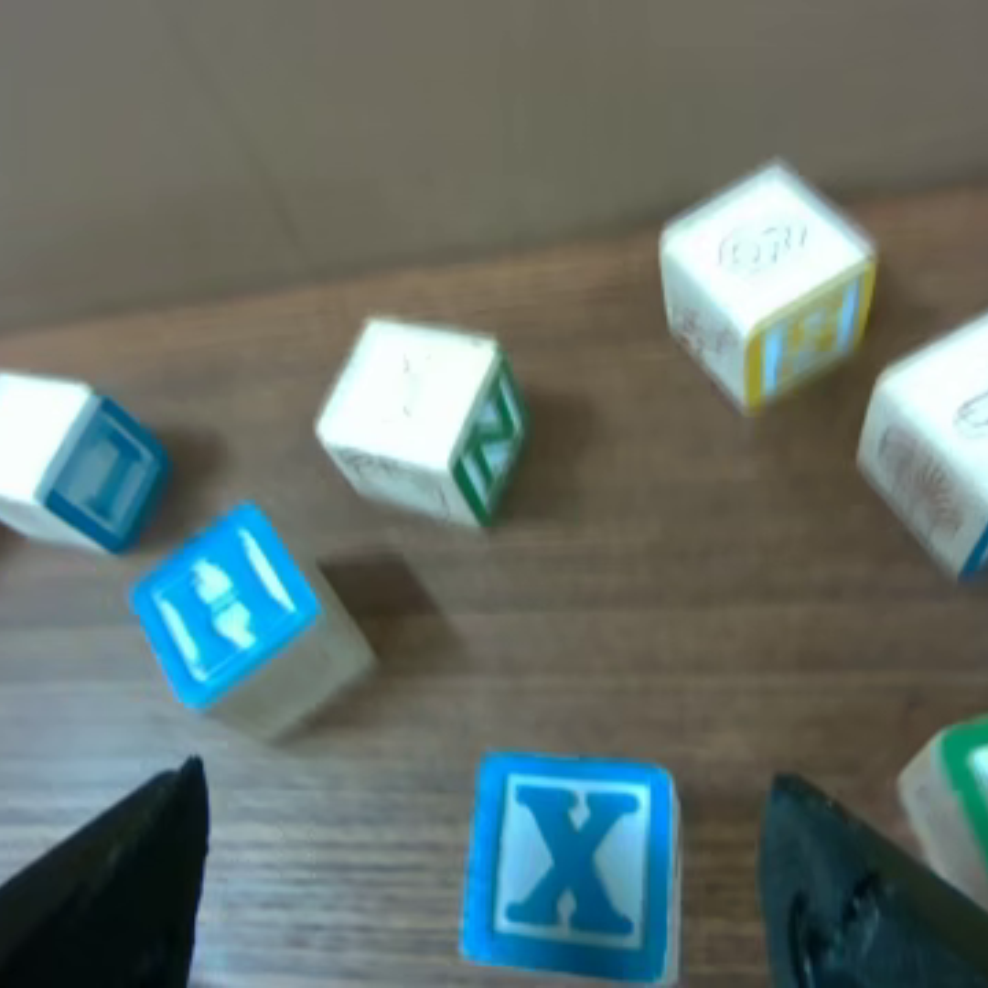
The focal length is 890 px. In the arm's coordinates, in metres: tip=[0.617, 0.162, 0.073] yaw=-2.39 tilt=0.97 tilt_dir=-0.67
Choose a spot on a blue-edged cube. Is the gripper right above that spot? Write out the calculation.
Blue-edged cube: pixel (574, 849)
Where the gripper would land: (542, 867)
Error right in the image ≈ 0.005 m
Error up in the image ≈ 0.002 m
Image right, in the arm's axes = (cos(yaw), sin(yaw)) = (cos(-2.39), sin(-2.39)) = (-0.731, -0.683)
Image up, in the arm's axes = (-sin(yaw), cos(yaw)) = (0.683, -0.731)
Move = error right * image right + error up * image up = 0.005 * (-0.731, -0.683) + 0.002 * (0.683, -0.731) = (-0.002, -0.005) m
Target = tip + move = (0.617, 0.162) + (-0.002, -0.005) = (0.615, 0.157) m
Length of the move = sqrt((-0.002)^2 + (-0.005)^2) = 0.005 m
Lined up (within 0.02 m)? 0.005 < 0.02, so yes
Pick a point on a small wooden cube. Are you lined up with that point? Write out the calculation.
Small wooden cube: pixel (769, 259)
Where the gripper would land: (542, 867)
Error right in the image ≈ 0.048 m
Error up in the image ≈ 0.108 m
Image right, in the arm's axes = (cos(yaw), sin(yaw)) = (cos(-2.39), sin(-2.39)) = (-0.731, -0.683)
Image up, in the arm's axes = (-sin(yaw), cos(yaw)) = (0.683, -0.731)
Move = error right * image right + error up * image up = 0.048 * (-0.731, -0.683) + 0.108 * (0.683, -0.731) = (0.039, -0.112) m
Target = tip + move = (0.617, 0.162) + (0.039, -0.112) = (0.656, 0.050) m
Length of the move = sqrt(0.039^2 + (-0.112)^2) = 0.119 m
Lined up (within 0.02 m)? 0.119 >= 0.02, so no
